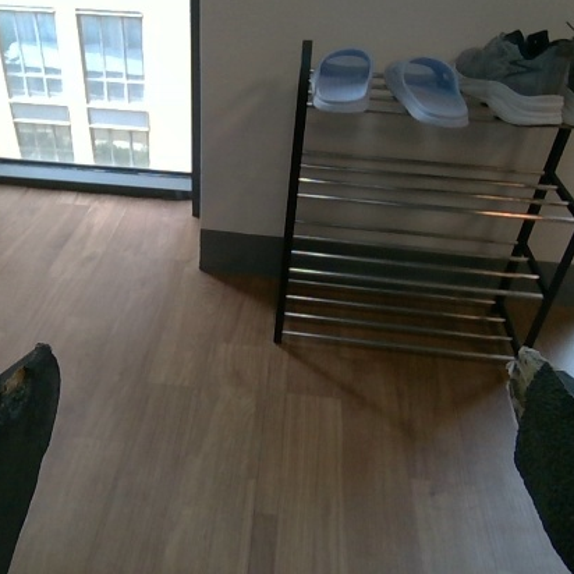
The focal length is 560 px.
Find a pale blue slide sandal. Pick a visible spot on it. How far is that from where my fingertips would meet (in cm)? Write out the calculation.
Where the fingertips would meet: pixel (278, 364), depth ≈ 10.2 cm
Pale blue slide sandal: pixel (422, 82), depth ≈ 88.5 cm
Forward = object depth - fingertip depth = 88.5 - 10.2 = 78.3 cm
Right of the fingertips ≈ 30.0 cm
Down from the fingertips ≈ -28.4 cm
Total distance = sqrt(forward^2 + right^2 + down^2) = sqrt(78.3^2 + 30.0^2 + (-28.4)^2) = 88.5 cm
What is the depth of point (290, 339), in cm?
110.5
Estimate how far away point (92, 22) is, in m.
1.517
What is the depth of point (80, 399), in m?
0.983
